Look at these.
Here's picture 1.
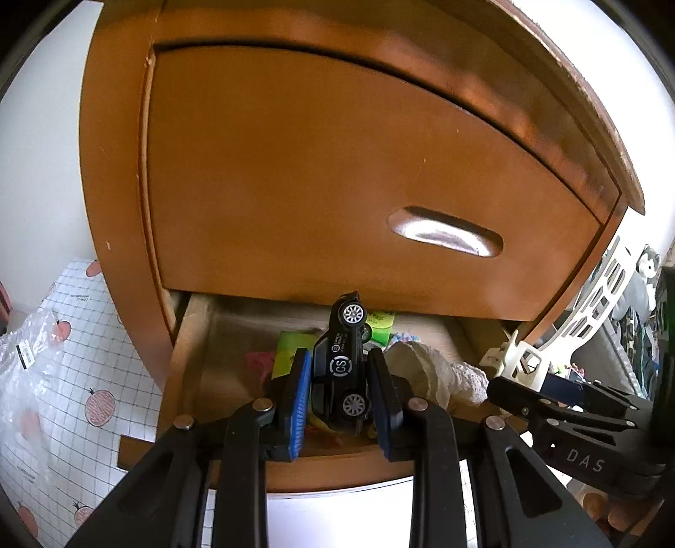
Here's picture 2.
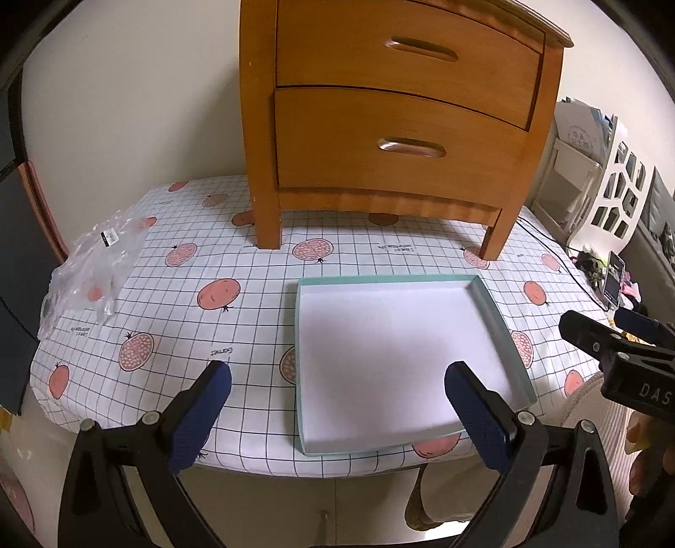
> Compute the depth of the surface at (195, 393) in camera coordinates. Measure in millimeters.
about 80 millimeters
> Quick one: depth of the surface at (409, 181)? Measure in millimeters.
about 348 millimeters
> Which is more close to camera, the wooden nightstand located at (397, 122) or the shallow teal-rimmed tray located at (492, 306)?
the wooden nightstand
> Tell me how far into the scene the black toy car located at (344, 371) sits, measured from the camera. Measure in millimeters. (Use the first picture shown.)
about 112 millimeters
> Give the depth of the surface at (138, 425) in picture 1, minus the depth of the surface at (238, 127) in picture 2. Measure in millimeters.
-317 millimeters
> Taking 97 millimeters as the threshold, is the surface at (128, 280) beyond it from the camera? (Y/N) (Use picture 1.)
Y
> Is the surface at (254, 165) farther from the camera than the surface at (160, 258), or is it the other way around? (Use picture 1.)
the surface at (160, 258)
